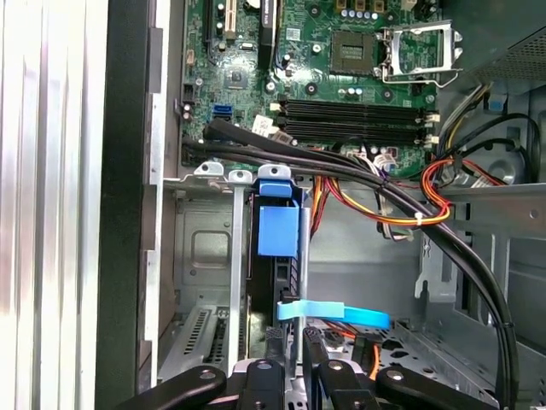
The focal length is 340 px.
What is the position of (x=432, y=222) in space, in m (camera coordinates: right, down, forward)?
(0.115, 0.010, 0.242)

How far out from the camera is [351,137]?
1.034 feet

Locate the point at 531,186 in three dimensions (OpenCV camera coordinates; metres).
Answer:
(0.162, -0.014, 0.209)

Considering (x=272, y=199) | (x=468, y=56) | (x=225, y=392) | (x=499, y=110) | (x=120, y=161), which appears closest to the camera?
(x=225, y=392)

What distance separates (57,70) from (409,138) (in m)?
0.34

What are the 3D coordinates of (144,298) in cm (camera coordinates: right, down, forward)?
(-6.2, 4.3, 16.2)

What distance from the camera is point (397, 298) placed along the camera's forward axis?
13.67 inches

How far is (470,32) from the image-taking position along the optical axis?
293 mm

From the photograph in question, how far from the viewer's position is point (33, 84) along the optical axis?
1.046ft

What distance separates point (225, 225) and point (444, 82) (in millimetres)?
249

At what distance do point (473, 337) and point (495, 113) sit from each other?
0.23 m

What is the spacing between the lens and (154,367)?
0.540ft

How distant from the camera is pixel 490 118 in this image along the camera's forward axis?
0.34 metres

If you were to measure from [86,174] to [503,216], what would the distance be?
35.8 centimetres

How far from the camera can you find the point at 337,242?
1.121 feet

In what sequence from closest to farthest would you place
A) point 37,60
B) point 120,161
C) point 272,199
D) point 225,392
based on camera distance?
1. point 225,392
2. point 120,161
3. point 272,199
4. point 37,60

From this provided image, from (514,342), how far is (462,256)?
60 mm

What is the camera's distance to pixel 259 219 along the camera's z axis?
0.581ft

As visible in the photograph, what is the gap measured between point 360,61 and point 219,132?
163 mm

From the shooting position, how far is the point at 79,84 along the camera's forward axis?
323mm

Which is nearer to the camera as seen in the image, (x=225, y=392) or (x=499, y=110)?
(x=225, y=392)

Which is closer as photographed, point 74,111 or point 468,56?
point 468,56
